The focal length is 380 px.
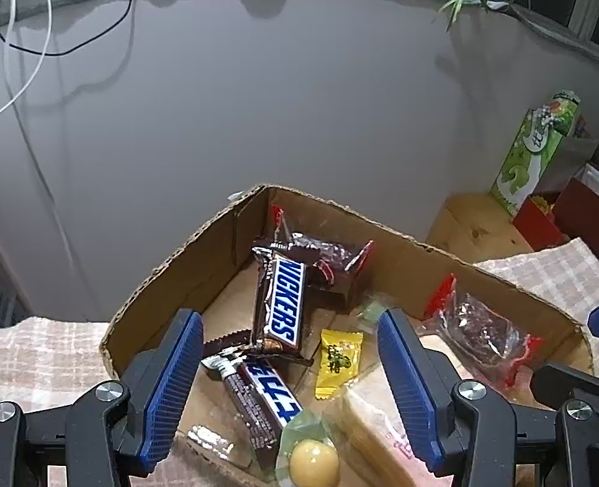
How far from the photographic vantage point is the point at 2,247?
590 mm

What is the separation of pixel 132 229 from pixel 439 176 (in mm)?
640

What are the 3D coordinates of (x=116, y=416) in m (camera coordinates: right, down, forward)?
(-0.040, 0.038, 0.071)

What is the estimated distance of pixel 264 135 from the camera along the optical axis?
60.0 cm

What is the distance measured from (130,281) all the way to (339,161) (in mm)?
491

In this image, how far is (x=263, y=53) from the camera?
501 millimetres

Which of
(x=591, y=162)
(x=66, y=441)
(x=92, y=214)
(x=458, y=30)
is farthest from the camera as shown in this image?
(x=591, y=162)

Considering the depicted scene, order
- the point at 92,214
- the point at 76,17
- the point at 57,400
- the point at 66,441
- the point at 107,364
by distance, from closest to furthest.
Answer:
the point at 66,441 < the point at 107,364 < the point at 57,400 < the point at 76,17 < the point at 92,214

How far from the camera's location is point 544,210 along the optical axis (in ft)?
2.351

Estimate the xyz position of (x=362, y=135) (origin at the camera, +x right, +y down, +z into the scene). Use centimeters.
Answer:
(11.2, -19.1, 65.3)

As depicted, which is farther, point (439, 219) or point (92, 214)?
point (439, 219)

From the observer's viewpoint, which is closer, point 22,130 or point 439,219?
point 22,130

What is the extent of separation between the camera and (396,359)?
0.100 metres

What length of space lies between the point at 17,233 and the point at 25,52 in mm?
355

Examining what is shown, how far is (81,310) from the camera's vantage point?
2.543 feet

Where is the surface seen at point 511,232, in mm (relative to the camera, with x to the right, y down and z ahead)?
(489, -20, 785)

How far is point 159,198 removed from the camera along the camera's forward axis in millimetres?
628

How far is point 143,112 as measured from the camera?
51.1cm

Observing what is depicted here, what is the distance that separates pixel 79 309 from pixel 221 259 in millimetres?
701

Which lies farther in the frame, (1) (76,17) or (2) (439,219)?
(2) (439,219)

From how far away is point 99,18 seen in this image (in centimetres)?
39.1

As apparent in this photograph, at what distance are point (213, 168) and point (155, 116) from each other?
13.6 cm

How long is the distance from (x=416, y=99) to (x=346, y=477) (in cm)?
61.8
